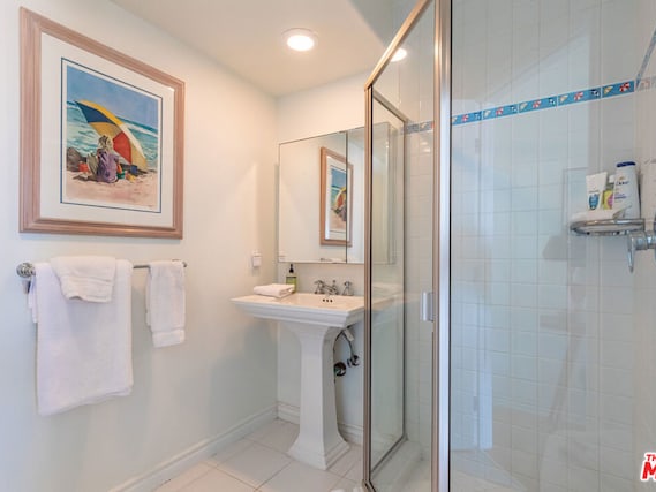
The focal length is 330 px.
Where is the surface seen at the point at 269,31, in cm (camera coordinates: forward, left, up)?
(169, 30, 109)

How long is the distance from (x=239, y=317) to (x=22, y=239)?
1.17 m

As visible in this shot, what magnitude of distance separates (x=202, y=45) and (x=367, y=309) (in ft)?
5.54

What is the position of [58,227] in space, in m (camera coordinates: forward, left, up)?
(1.31, 1.06, 0.07)

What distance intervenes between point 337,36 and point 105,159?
127cm

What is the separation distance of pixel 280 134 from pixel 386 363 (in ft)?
5.64

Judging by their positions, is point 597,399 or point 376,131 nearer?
point 597,399

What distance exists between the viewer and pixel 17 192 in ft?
3.99

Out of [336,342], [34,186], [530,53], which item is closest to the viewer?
[34,186]

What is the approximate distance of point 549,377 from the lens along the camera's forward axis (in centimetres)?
145

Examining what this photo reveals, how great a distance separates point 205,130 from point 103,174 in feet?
2.11

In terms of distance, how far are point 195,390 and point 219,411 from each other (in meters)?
0.24

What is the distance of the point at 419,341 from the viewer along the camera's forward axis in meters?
1.39

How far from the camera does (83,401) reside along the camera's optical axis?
1.27m

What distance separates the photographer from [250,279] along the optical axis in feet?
7.29

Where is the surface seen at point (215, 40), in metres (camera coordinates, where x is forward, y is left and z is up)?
(1.76, 0.60, 1.09)

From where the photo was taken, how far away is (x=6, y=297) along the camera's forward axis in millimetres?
1192

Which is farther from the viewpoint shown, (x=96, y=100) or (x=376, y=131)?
(x=376, y=131)

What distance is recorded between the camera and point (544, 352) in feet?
4.77

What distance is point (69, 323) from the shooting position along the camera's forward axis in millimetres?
1260

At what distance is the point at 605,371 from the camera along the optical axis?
134 cm

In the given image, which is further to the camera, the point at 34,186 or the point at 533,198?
the point at 533,198

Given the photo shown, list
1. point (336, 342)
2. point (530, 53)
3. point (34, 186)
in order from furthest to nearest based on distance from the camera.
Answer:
point (336, 342) > point (530, 53) > point (34, 186)
